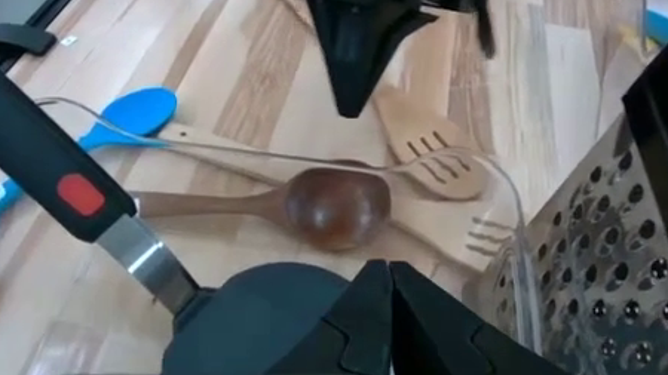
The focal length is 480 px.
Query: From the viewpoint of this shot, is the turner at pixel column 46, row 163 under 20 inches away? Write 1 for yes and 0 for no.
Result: 1
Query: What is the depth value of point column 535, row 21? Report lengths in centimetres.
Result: 47.1 centimetres
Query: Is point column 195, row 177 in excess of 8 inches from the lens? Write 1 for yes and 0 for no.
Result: 1
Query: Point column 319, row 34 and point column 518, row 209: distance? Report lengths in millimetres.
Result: 181 millimetres
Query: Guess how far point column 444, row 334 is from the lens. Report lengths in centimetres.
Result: 6.8 centimetres
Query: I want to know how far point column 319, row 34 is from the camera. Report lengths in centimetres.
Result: 28.3 centimetres
